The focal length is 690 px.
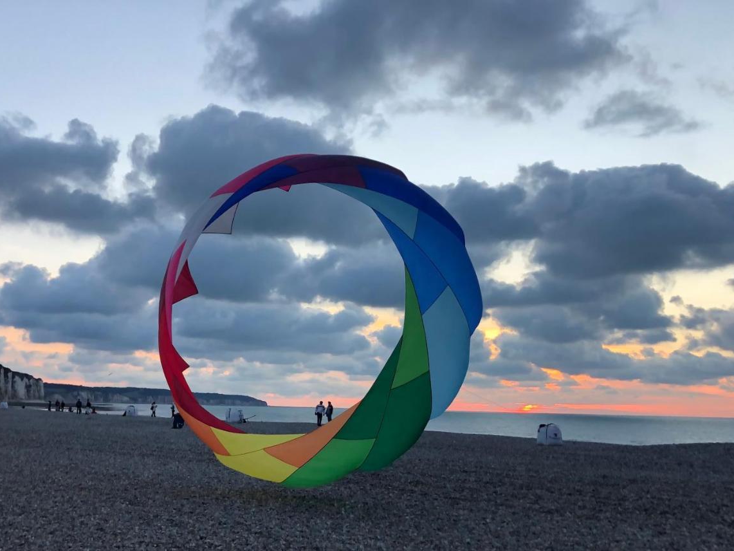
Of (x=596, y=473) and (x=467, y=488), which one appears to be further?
(x=596, y=473)

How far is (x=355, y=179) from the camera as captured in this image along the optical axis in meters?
12.8

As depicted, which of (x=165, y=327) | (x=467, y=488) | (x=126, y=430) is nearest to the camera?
(x=165, y=327)

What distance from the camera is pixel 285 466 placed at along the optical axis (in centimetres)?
1181

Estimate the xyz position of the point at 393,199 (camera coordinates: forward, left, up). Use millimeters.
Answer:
(13056, -497, 1422)

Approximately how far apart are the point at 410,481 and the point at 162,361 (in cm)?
637

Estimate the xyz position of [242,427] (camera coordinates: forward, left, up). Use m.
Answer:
(37.59, 6.73, -8.17)

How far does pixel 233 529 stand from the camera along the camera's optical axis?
1018 centimetres

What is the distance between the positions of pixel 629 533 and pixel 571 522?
39.4 inches

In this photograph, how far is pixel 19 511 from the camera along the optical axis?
11.2 meters

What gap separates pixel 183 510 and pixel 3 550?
294 cm

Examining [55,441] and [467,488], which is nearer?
[467,488]

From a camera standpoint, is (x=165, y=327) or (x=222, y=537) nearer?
(x=222, y=537)

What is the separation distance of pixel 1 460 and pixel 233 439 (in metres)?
8.98

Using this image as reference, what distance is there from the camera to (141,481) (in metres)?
14.4

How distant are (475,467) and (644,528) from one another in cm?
730

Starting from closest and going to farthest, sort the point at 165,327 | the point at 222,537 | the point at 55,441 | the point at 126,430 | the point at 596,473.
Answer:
the point at 222,537
the point at 165,327
the point at 596,473
the point at 55,441
the point at 126,430

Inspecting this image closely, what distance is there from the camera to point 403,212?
43.0ft

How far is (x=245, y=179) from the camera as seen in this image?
40.8 ft

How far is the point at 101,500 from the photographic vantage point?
12222 millimetres

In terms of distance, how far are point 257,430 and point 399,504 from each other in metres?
23.4

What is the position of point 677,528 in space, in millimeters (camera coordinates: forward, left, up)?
(11739, -5289, -4297)

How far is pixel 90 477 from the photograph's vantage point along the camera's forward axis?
48.6 ft
